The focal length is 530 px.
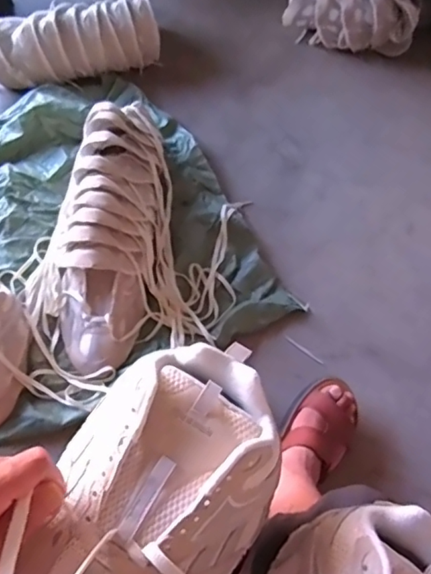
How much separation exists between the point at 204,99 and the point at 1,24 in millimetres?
490

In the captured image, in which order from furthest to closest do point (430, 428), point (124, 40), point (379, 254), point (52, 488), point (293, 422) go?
point (124, 40)
point (379, 254)
point (430, 428)
point (293, 422)
point (52, 488)

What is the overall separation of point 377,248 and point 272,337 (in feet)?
1.037

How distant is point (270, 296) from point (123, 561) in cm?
71.8

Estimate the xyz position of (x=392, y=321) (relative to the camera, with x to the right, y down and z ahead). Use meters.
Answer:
(0.342, 0.067, 1.037)

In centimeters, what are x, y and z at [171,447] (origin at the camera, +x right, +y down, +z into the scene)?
(-3.0, 10.8, 36.2)

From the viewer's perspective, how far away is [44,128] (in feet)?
3.705

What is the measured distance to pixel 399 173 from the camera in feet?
3.958

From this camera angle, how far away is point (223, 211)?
1.066 m

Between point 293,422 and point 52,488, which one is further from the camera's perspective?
point 293,422

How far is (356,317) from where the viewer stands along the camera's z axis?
105.0 centimetres

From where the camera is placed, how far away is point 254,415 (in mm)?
391

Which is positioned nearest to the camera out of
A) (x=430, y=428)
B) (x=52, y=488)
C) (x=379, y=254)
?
(x=52, y=488)

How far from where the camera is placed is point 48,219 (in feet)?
3.441

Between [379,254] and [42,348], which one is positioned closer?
[42,348]

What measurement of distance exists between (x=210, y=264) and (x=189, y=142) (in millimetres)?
317

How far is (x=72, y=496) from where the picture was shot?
364mm

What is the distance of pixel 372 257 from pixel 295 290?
0.604ft

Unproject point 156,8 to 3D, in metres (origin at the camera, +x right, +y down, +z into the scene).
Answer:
(-0.161, -0.764, 1.437)

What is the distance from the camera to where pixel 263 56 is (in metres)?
1.406

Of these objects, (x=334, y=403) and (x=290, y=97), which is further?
(x=290, y=97)

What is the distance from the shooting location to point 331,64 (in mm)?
1404

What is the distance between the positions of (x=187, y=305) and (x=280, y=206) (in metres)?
0.343
